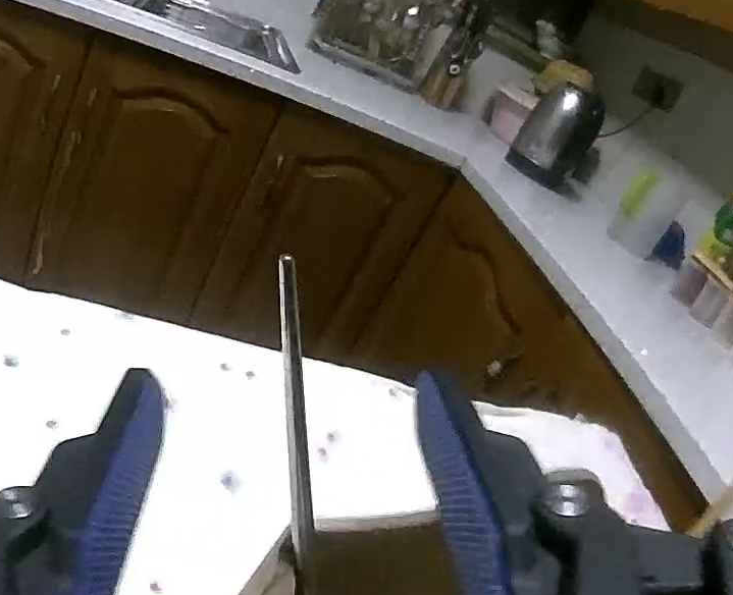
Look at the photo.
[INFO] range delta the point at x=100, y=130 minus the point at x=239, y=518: 27.4 inches
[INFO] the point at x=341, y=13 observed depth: 53.4 inches
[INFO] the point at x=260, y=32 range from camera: 52.3 inches
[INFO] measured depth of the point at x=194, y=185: 43.2 inches
